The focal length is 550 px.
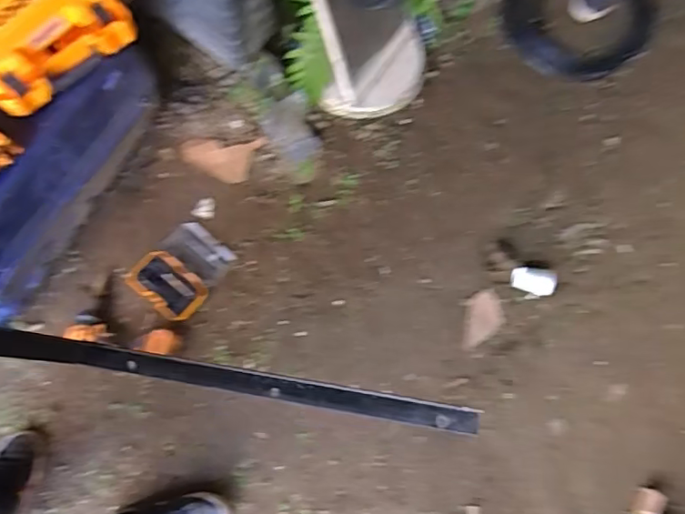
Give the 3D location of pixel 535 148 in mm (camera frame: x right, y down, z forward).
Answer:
(530, -292, 1522)

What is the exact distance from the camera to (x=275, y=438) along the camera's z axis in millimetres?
1257

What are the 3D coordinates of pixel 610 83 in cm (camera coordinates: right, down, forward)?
(74.2, -47.4, 154.3)

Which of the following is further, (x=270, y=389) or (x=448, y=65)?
(x=448, y=65)

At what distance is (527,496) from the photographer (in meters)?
1.215

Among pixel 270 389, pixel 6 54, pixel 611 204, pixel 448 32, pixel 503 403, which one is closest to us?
pixel 270 389

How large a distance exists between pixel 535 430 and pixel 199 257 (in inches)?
36.25

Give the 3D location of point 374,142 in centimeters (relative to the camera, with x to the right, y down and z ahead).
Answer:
(8.6, -29.8, 148.4)

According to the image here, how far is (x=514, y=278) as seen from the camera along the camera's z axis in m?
1.383

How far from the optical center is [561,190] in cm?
144.0

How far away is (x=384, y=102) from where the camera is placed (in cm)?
149.7

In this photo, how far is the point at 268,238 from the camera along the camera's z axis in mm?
1422

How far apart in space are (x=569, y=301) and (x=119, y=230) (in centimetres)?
115.0

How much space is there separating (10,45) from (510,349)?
4.121 ft

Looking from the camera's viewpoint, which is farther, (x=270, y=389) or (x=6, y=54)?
(x=6, y=54)

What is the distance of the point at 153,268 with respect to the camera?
1.350 metres

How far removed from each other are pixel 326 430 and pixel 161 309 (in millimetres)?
493

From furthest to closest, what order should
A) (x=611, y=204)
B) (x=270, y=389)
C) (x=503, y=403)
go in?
(x=611, y=204)
(x=503, y=403)
(x=270, y=389)

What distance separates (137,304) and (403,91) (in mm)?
874

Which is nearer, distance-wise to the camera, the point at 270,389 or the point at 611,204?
the point at 270,389

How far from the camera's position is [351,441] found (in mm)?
1257

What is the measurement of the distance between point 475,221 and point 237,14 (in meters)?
0.740

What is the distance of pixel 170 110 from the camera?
151.6 cm
